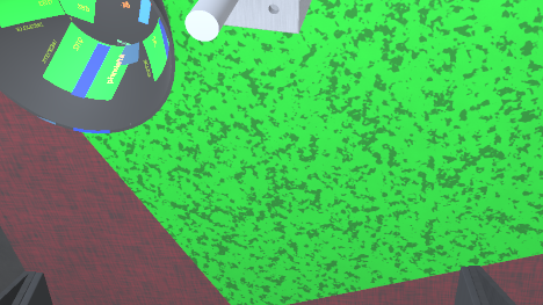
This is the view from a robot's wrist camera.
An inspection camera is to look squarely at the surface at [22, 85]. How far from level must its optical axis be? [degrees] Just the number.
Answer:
24
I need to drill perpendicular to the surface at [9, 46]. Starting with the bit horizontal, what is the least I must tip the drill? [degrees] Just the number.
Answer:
26
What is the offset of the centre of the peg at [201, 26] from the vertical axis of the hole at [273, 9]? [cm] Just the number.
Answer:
2.4
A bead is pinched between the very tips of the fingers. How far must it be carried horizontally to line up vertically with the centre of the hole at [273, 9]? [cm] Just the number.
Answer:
3.3
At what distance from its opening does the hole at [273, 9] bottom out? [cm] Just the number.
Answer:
0.4
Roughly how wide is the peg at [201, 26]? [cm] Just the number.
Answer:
1.4
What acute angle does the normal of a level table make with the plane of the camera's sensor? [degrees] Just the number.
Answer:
48
